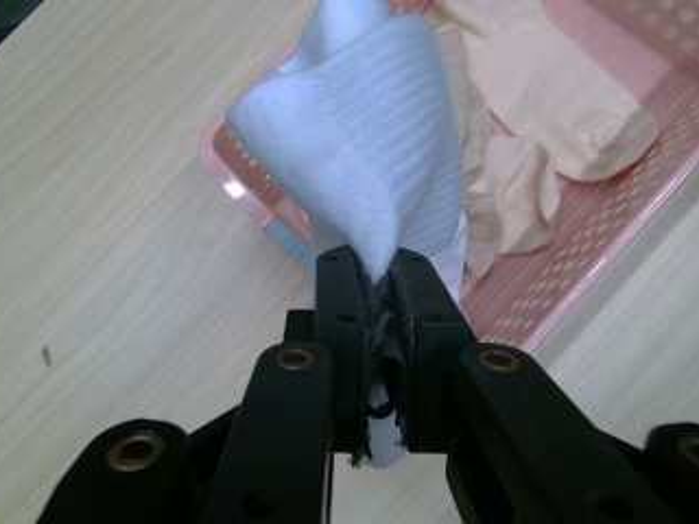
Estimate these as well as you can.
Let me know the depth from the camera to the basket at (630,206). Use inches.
10.7 inches.
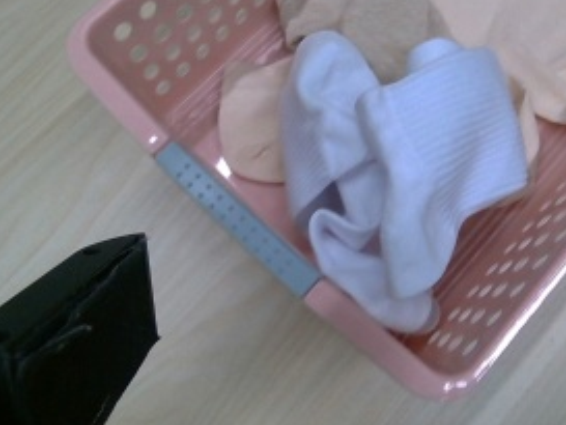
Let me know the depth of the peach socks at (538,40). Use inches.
10.2 inches.
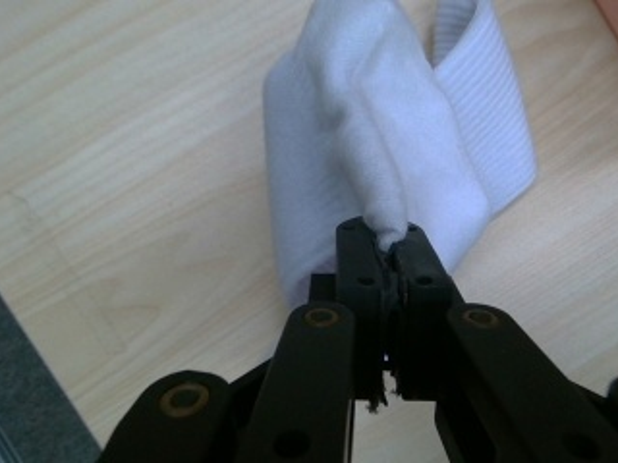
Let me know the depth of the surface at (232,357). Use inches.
7.9 inches.
